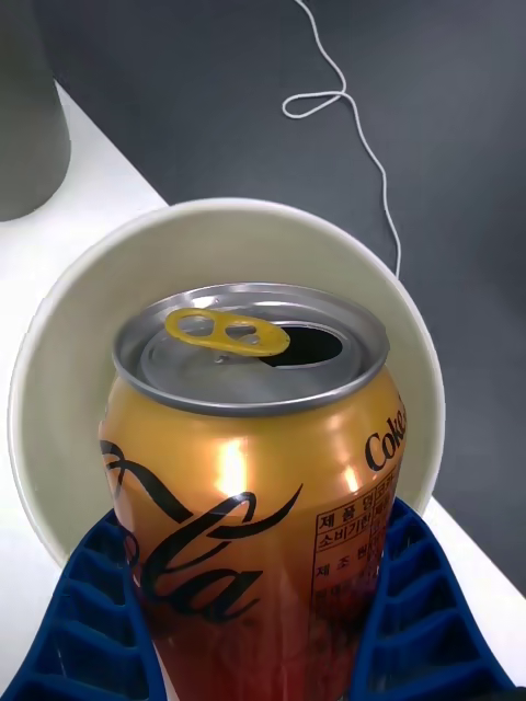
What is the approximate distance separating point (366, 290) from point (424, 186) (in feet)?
3.06

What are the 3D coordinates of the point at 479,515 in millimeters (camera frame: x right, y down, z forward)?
(462, 338, 892)

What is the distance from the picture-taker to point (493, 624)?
0.46m

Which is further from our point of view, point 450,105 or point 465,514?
point 450,105

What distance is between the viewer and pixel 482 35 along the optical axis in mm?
1169

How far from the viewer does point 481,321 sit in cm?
100.6

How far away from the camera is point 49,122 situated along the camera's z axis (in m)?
0.34

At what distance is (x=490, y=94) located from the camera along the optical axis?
3.713ft

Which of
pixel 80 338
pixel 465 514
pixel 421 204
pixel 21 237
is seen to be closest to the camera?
pixel 80 338

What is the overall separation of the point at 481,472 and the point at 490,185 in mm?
707

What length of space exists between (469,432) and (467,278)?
363 millimetres

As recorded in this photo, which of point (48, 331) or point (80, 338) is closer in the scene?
point (48, 331)

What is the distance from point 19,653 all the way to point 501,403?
3.171 feet

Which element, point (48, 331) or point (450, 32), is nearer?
point (48, 331)

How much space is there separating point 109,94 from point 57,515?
877mm

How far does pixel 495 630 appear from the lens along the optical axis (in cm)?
45.7

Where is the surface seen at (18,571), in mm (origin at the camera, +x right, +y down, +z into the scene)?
(-217, 196, 383)

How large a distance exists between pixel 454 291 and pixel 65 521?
3.296 ft

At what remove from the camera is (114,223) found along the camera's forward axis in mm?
426

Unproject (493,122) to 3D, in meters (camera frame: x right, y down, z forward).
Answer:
(0.617, -0.610, 1.116)

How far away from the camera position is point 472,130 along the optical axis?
108.9 centimetres

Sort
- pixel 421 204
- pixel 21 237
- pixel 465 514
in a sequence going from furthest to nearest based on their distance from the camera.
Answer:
pixel 421 204 → pixel 465 514 → pixel 21 237

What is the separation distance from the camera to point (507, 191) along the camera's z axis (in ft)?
3.56
